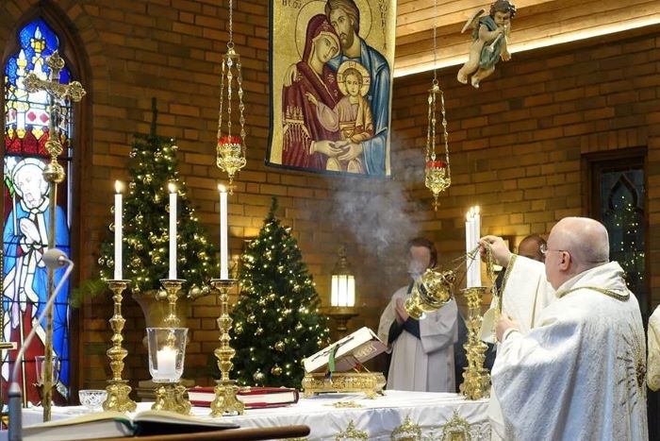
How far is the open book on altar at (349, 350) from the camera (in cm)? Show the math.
Edge pixels: (305, 372), (375, 334)
Physical span ≈ 36.5 cm
Span in the image = √((375 − 305)² + (372 − 334)²) = 80 px
Focal length ≈ 1150 px
Depth = focal length × physical span / span in the image = 1150 × 36.5 / 80 = 524.7 cm
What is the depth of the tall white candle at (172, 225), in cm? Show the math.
Edge pixels: (172, 182), (172, 280)
Physical span ≈ 36.7 cm
Span in the image = 280 − 182 = 98 px
Depth = focal length × physical span / span in the image = 1150 × 36.7 / 98 = 430.7 cm
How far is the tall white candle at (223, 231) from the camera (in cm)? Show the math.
Edge pixels: (222, 184), (225, 279)
Physical span ≈ 35.8 cm
Span in the image = √((225 − 222)² + (279 − 184)²) = 95 px
Depth = focal length × physical span / span in the image = 1150 × 35.8 / 95 = 433.4 cm
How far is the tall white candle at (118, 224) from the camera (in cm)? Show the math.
Edge pixels: (118, 180), (118, 280)
Physical span ≈ 37.3 cm
Span in the image = 280 − 180 = 100 px
Depth = focal length × physical span / span in the image = 1150 × 37.3 / 100 = 428.9 cm
